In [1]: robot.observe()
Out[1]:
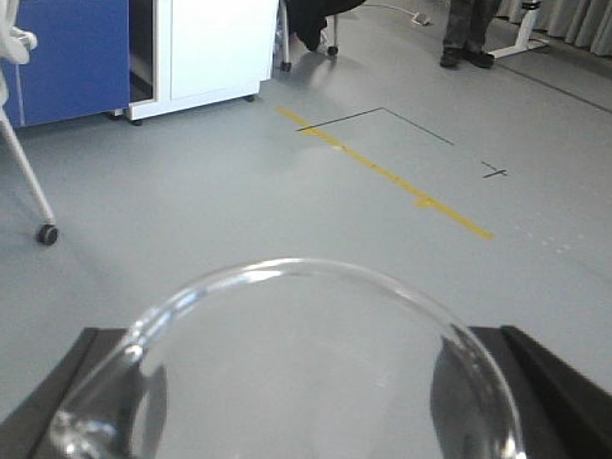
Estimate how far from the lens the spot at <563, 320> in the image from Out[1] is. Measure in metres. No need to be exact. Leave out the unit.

1.8

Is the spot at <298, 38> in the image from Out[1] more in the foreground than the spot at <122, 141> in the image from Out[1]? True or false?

false

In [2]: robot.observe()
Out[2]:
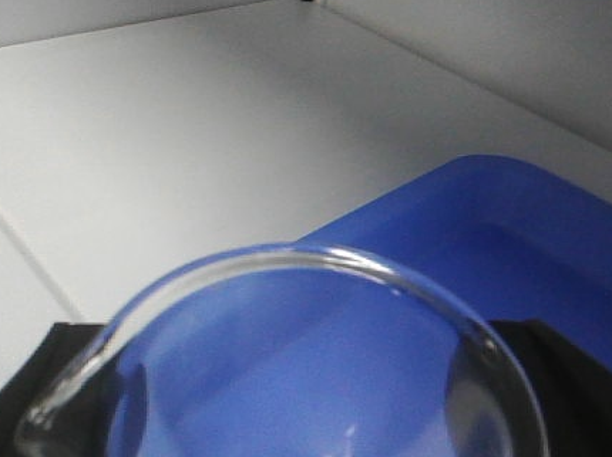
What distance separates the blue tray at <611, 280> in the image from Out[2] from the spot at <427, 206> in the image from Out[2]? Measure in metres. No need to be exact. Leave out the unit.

0.1

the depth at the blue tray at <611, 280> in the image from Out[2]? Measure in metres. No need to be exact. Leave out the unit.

0.4

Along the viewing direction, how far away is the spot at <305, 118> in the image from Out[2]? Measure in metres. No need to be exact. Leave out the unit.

0.5

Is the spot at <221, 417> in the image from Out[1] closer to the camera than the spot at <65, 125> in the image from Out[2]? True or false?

true

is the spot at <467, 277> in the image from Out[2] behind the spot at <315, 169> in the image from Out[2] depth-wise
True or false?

false

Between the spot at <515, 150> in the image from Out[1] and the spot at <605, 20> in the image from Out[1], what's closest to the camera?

spot at <515, 150> in the image from Out[1]

